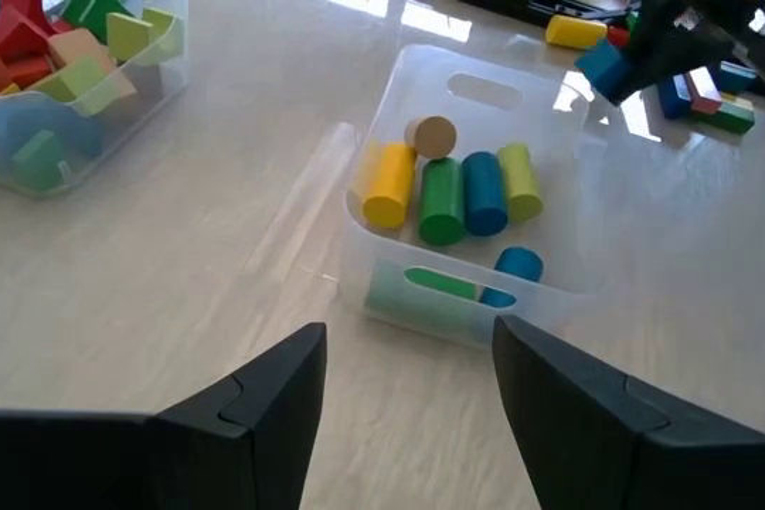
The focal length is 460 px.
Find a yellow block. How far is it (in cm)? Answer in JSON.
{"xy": [571, 33], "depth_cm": 53.3}
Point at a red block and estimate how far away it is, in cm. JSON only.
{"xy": [17, 37], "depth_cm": 31.6}
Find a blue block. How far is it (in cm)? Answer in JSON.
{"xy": [604, 65], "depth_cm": 39.1}
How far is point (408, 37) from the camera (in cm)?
50.1
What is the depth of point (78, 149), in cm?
30.3
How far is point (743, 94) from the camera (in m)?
0.535
